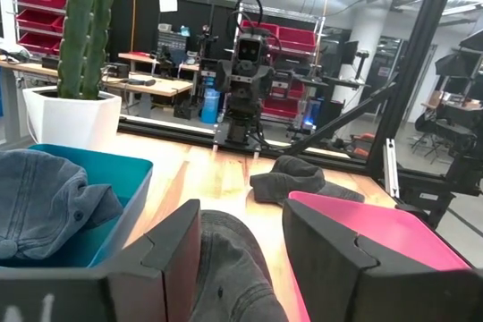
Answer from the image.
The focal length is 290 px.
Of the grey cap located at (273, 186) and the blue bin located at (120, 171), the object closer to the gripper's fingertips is the blue bin.
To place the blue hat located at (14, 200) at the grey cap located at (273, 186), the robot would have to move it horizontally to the right in the image.
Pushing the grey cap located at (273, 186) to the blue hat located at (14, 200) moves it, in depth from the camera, closer
